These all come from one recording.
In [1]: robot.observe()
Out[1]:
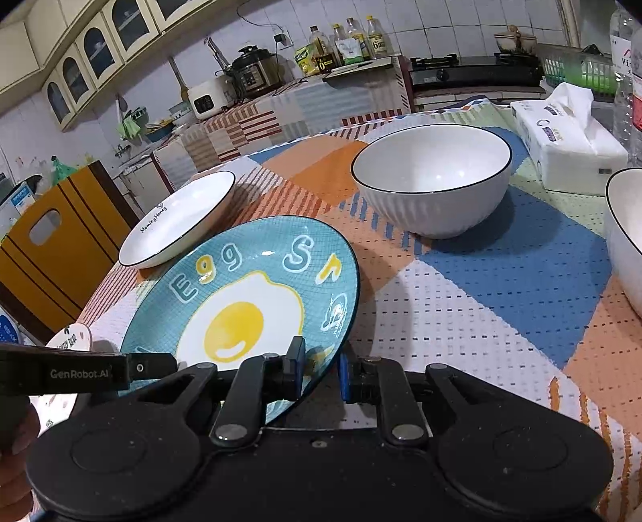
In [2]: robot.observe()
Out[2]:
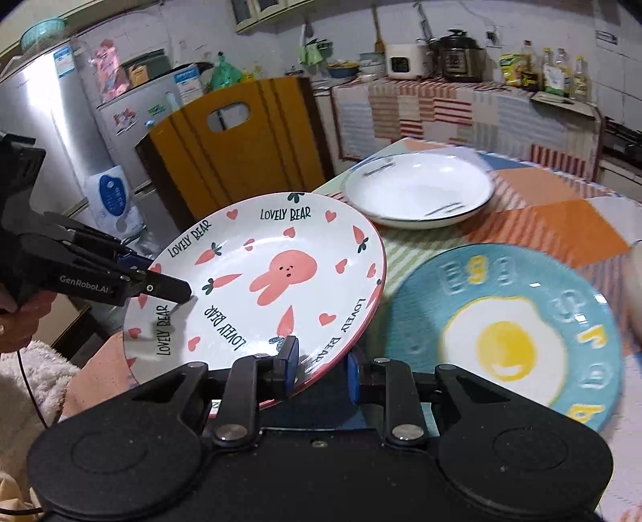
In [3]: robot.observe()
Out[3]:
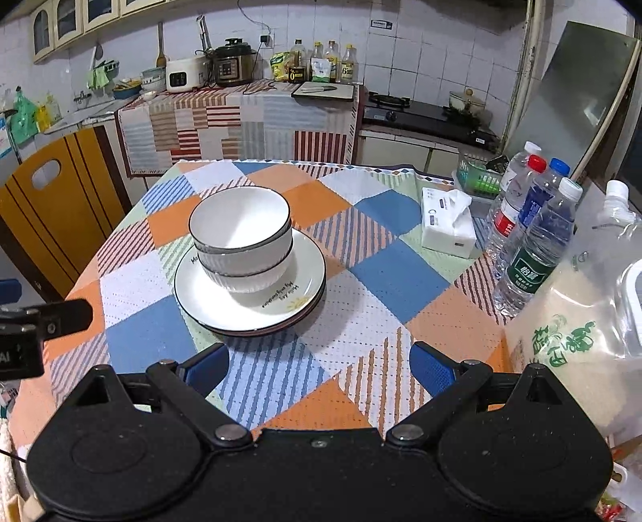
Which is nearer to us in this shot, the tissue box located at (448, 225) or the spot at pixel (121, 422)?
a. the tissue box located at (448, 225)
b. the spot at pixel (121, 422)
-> b.
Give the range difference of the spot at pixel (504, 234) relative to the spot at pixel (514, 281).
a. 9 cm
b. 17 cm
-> a.
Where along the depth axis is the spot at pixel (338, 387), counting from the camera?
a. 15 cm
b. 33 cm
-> b.
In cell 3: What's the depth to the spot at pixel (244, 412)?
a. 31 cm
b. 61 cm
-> a.
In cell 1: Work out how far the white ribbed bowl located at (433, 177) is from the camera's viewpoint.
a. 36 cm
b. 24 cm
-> b.
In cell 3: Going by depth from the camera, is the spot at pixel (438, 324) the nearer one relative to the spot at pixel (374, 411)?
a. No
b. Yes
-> a.
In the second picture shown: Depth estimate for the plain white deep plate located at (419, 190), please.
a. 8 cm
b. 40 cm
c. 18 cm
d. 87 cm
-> b.
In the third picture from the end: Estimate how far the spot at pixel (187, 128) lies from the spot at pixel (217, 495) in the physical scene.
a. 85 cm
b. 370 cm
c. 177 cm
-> c.
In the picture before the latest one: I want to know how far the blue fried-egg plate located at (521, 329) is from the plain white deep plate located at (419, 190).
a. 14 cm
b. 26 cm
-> b.
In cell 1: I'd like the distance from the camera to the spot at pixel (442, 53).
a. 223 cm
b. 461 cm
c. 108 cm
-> c.
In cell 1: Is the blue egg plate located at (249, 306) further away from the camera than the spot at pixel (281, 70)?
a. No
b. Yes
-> a.
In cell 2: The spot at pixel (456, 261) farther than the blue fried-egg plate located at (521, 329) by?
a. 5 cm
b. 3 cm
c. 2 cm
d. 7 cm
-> a.
